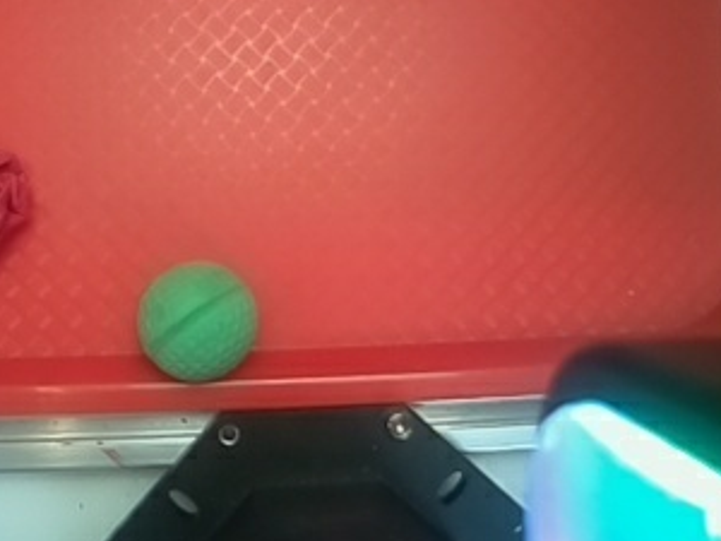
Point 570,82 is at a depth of 30.4 centimetres.
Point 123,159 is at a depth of 27.9 centimetres.
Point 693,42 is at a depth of 31.2 centimetres.
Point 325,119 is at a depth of 29.0 centimetres.
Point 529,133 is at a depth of 30.2 centimetres.
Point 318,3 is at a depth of 28.9 centimetres.
